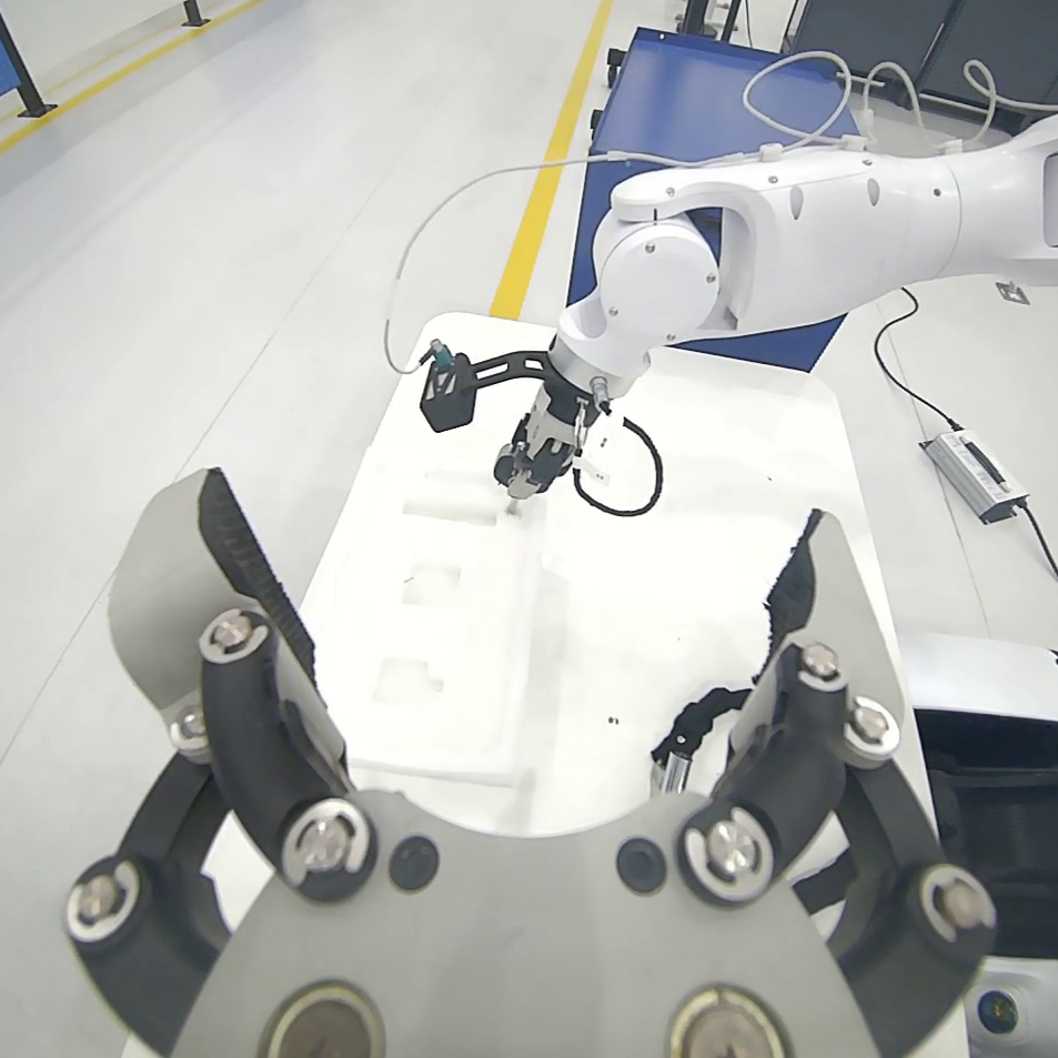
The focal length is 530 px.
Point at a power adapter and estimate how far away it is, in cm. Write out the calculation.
Pixel: (987, 486)
Opposite edges: (940, 435), (1012, 515)
Apparent size = √((1012 - 940)² + (515 - 435)²) = 108 px
Physical size ≈ 28.5 cm
Depth = focal length × physical size / apparent size = 530 × 28.5 / 108 = 139.9 cm
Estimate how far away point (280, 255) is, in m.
1.83
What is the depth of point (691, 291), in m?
0.34
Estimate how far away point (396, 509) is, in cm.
54.3
